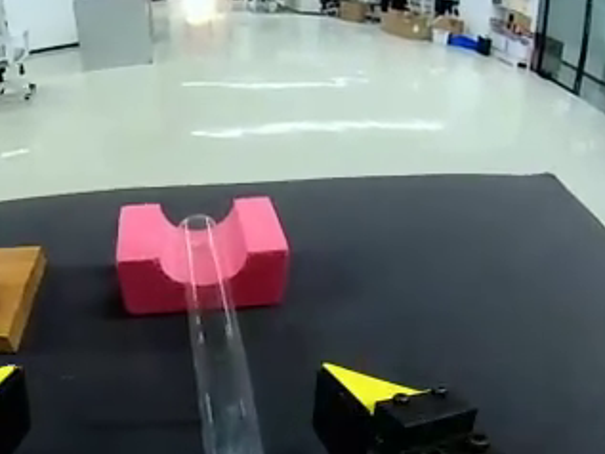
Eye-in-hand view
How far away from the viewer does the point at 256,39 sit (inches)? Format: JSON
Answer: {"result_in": 162.8}
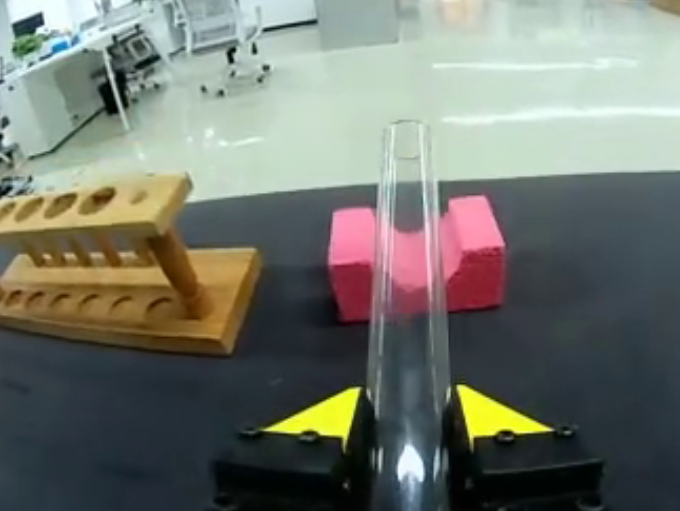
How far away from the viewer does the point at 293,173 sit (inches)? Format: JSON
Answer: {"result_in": 77.8}
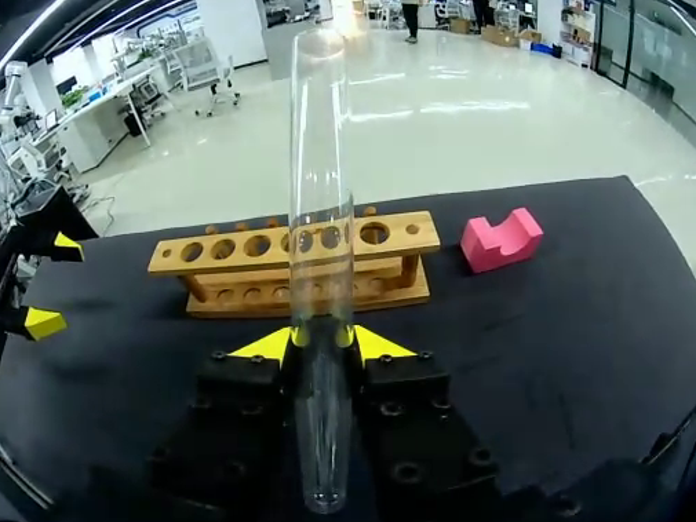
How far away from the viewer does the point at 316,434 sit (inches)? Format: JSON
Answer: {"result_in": 3.7}
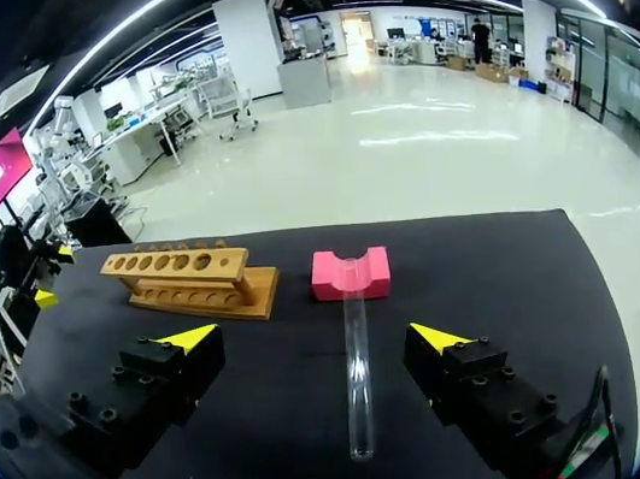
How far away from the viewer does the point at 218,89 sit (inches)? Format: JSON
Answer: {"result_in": 102.0}
